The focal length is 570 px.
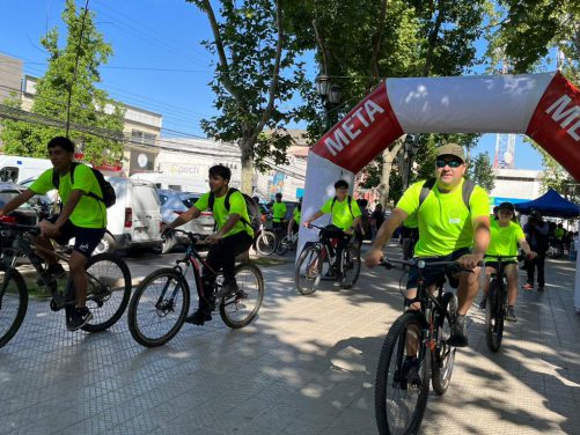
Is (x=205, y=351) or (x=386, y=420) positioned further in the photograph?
(x=205, y=351)

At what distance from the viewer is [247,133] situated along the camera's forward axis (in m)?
13.9

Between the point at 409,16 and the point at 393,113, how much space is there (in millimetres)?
14689

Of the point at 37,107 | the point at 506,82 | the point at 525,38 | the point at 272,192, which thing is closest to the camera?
the point at 506,82

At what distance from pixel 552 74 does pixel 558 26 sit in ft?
9.57

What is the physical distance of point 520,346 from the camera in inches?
267

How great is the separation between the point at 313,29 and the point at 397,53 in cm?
787

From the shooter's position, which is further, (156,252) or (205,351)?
(156,252)

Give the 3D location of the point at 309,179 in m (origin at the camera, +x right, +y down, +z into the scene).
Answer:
(0.39, -0.74, 11.14)

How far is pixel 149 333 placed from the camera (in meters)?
5.47

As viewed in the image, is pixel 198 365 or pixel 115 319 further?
pixel 115 319

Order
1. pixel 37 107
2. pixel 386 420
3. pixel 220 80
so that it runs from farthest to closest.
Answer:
1. pixel 37 107
2. pixel 220 80
3. pixel 386 420

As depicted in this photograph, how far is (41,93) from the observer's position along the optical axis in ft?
103

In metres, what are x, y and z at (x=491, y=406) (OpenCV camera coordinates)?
(1.62, 1.52, 4.51)

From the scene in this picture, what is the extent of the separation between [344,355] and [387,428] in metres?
2.36

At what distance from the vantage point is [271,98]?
540 inches

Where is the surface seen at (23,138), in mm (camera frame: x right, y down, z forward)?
(-14446, -4306, 31242)

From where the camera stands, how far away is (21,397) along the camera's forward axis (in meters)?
4.01

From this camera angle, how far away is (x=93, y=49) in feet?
99.2

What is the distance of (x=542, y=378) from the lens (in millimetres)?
5454

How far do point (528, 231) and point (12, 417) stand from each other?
11556 millimetres

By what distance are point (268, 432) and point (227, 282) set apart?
8.46 feet

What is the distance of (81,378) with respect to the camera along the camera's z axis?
4482mm
